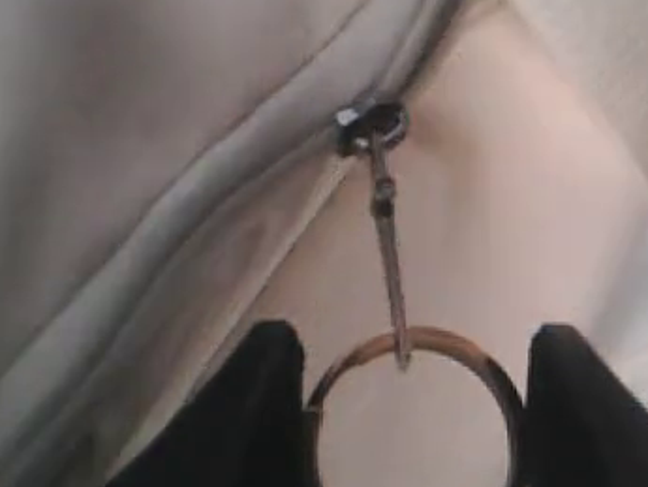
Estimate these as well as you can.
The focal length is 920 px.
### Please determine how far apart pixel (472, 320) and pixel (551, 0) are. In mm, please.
82

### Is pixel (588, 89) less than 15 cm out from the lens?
No

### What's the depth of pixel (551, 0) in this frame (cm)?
19.7

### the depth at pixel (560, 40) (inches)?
7.9

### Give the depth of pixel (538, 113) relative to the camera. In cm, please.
21.9

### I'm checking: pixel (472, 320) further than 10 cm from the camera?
Yes

